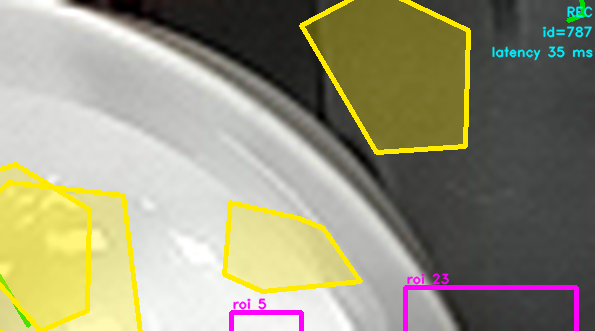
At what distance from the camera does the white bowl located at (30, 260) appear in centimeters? Somewhere near 15.9 cm.
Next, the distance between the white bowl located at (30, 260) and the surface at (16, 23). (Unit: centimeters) 6.4 cm
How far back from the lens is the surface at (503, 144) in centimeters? It's about 39.1 cm away.
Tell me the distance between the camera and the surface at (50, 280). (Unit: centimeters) The surface at (50, 280) sits about 15.9 cm away.
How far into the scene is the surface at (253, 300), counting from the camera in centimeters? 15.2 cm, roughly.
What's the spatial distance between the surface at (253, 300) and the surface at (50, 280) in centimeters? Approximately 5.3 cm.
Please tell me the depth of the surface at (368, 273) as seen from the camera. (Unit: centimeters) Roughly 13.1 cm from the viewpoint.
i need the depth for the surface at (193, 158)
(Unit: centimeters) I'd say 14.1 cm.
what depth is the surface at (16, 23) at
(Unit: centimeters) Close to 12.5 cm.
